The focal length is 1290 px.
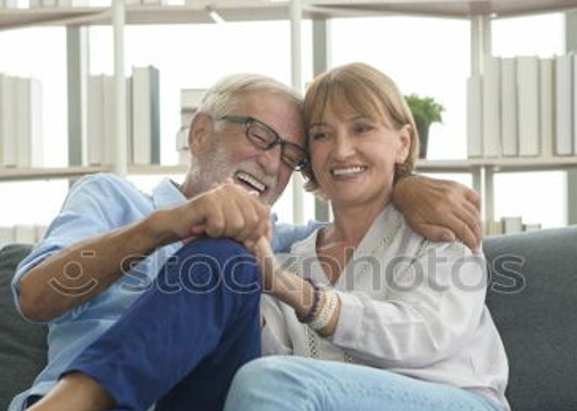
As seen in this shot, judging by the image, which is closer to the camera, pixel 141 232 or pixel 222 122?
pixel 141 232

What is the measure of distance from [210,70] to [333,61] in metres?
0.43

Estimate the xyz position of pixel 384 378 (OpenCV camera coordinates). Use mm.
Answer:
(124, 222, 1653)

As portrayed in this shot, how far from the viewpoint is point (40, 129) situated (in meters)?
4.09

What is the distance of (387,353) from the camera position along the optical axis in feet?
5.79

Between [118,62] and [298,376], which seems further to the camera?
[118,62]

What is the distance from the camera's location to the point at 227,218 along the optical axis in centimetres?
174

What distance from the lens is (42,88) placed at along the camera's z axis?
4.08 metres

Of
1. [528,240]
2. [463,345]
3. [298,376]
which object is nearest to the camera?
[298,376]

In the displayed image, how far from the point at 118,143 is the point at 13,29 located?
57cm

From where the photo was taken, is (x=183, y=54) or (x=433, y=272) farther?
(x=183, y=54)

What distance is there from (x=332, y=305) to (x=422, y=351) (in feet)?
0.46

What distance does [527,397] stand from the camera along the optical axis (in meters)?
2.07

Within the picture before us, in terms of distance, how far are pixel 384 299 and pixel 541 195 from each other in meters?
2.58

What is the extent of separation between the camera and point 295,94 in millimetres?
2132

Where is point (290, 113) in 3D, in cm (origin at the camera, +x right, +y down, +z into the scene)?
(0, -15, 209)

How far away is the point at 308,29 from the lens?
4406 mm

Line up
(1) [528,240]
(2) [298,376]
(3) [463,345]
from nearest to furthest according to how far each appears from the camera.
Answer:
1. (2) [298,376]
2. (3) [463,345]
3. (1) [528,240]

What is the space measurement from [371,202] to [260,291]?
0.36 metres

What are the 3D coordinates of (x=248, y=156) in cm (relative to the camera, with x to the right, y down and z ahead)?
(-7, -8, 209)

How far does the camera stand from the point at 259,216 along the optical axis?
1.76 meters

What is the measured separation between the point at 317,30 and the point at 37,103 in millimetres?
982

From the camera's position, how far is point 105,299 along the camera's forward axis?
1.95m
